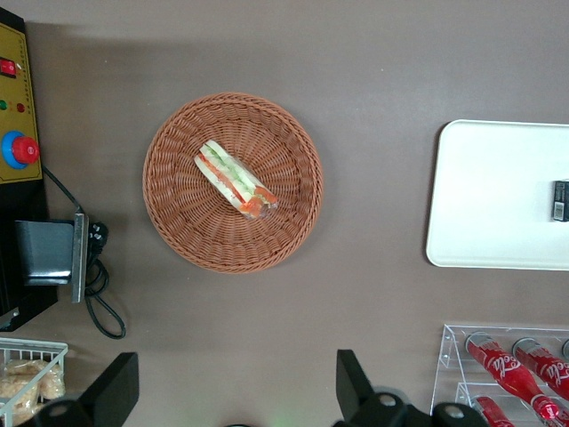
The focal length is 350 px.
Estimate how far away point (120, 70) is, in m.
0.577
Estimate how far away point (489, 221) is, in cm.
63.2
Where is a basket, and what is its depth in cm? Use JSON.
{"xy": [192, 217], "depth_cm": 61.1}
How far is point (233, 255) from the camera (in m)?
0.608
